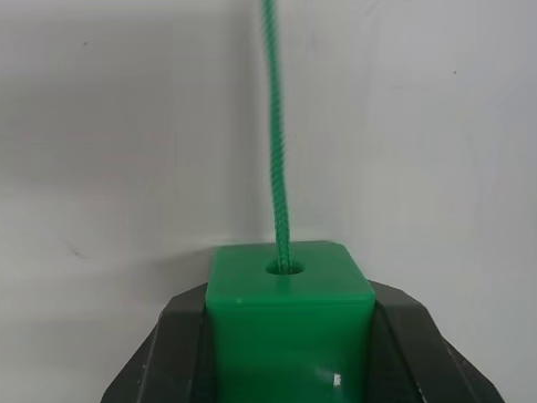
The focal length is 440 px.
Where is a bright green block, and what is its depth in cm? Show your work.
Position in the image: (291, 332)
Opposite edges: (214, 340), (367, 334)
Size in pixels = sqrt((367 - 214)**2 + (340 - 334)**2) = 153 px
Physical size ~ 2.6 cm
Depth = focal length * physical size / size in pixels = 440 * 2.6 / 153 = 7.5 cm
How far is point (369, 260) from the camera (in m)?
0.095
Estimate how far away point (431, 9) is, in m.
0.079
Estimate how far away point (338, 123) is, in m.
0.085
